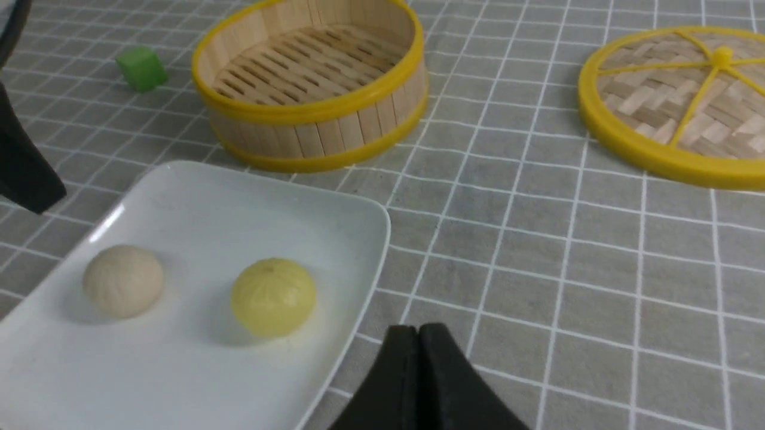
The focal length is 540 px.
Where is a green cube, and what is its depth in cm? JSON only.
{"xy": [139, 63], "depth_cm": 59.3}
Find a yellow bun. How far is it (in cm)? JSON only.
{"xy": [275, 287], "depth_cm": 34.7}
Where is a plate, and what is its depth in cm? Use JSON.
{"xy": [168, 369], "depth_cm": 36.0}
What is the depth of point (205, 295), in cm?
39.9
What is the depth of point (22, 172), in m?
0.327
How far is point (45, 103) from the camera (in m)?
0.629
